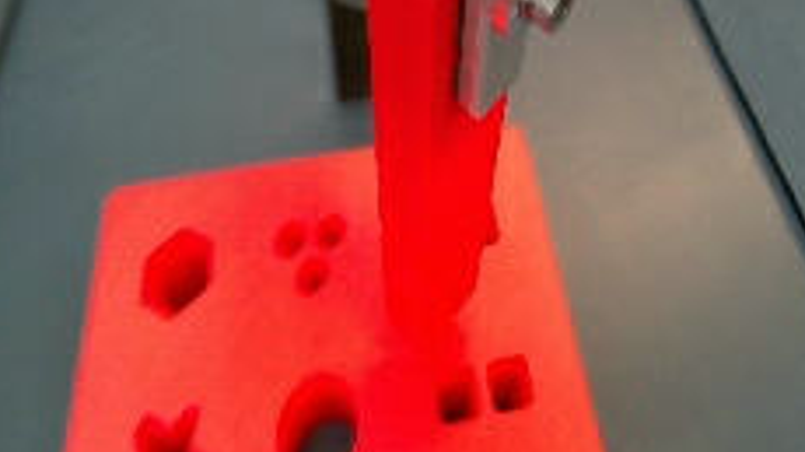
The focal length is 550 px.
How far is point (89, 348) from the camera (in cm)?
25.3
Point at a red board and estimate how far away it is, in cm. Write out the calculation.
Location: (232, 313)
Edges: (82, 369), (579, 369)
Size in pixels = 579 − 82 = 497 px
Physical size ≈ 22.8 cm
Depth = focal length × physical size ÷ size in pixels = 550 × 22.8 ÷ 497 = 25.2 cm
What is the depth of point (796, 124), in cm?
35.9
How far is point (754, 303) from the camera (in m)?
0.321
